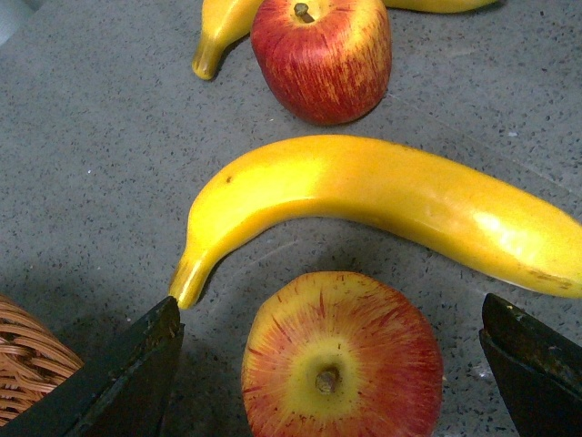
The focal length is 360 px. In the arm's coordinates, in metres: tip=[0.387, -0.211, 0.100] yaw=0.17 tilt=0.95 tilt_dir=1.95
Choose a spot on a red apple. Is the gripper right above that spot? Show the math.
Red apple: at (340, 364)
Going straight down, the gripper lands at: (328, 306)
Gap right in the image: about 0.002 m
Gap up in the image: about -0.016 m
Image right, in the arm's axes = (cos(yaw), sin(yaw)) = (cos(0.17), sin(0.17)) = (0.986, 0.169)
Image up, in the arm's axes = (-sin(yaw), cos(yaw)) = (-0.169, 0.986)
Move = gap right * image right + gap up * image up = 0.002 * (0.986, 0.169) + (-0.016) * (-0.169, 0.986) = (0.005, -0.015) m
Goal = tip + move = (0.387, -0.211) + (0.005, -0.015) = (0.392, -0.226) m
Length of the move = sqrt(0.005^2 + (-0.015)^2) = 0.016 m
Lined up (within 0.02 m)? 0.016 < 0.02, so yes
